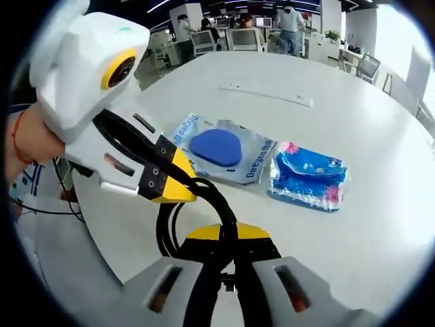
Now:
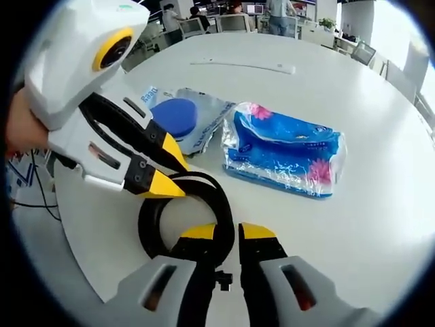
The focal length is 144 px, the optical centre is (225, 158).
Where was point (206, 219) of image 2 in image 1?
hidden
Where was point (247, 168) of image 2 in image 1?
[285, 193]
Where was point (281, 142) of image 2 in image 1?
[308, 175]
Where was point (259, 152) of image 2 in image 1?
[293, 182]
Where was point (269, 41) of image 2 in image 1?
[283, 63]
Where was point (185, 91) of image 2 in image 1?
[226, 123]
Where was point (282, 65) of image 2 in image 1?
[301, 96]
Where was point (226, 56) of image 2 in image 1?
[250, 82]
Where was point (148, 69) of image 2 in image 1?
[172, 87]
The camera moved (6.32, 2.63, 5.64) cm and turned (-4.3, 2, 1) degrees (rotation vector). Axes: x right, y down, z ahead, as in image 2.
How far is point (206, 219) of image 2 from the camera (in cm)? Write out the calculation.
In image 1: hidden, so can't triangulate
Depth ≈ 13.6 cm
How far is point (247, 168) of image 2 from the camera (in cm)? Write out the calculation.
In image 1: (285, 193)
Lens distortion: too large to triangulate
Depth ≈ 15.4 cm
